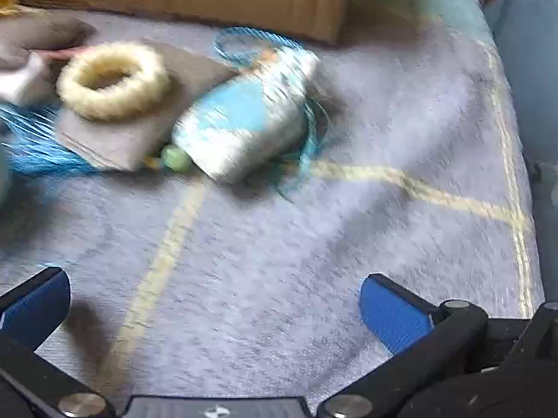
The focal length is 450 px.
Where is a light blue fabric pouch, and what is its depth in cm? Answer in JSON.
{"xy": [249, 117], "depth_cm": 18.2}
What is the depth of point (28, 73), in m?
0.20
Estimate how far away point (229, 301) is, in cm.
15.2
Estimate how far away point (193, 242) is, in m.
0.17
